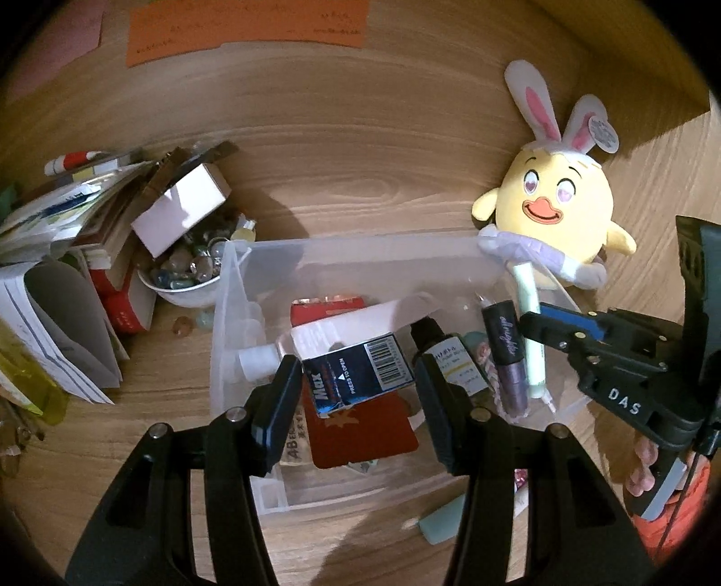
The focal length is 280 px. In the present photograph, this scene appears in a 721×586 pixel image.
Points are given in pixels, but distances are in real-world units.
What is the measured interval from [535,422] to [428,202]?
26.9cm

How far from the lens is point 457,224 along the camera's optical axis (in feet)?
1.183

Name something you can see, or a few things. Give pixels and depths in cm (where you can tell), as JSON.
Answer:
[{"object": "white carton", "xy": [180, 212], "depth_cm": 15.8}, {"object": "purple gloss tube", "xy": [507, 356], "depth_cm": 17.1}, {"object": "clear plastic bin", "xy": [361, 240]}, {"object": "yellow plush chick", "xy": [554, 217], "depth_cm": 22.9}, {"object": "small blue box", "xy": [356, 377], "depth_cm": 11.8}, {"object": "red card", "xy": [365, 433], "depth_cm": 12.7}]

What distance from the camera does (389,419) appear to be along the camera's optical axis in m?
0.135

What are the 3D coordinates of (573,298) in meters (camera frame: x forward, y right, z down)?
(0.303, 0.300, 0.011)

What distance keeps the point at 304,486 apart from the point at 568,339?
7.21 inches

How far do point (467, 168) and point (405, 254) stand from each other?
0.182m

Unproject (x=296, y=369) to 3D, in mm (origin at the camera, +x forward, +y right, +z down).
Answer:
(106, -26, 32)

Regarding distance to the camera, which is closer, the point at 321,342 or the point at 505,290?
the point at 321,342

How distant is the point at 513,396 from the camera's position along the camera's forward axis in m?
0.169

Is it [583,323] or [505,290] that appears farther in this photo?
[505,290]

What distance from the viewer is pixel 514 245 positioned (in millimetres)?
244

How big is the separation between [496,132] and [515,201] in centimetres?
9.3

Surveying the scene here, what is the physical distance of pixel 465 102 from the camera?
0.769 ft

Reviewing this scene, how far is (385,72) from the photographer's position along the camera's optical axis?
0.195 meters

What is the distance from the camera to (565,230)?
8.81 inches

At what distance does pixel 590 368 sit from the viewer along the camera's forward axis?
9.6 cm

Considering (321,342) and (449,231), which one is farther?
(449,231)
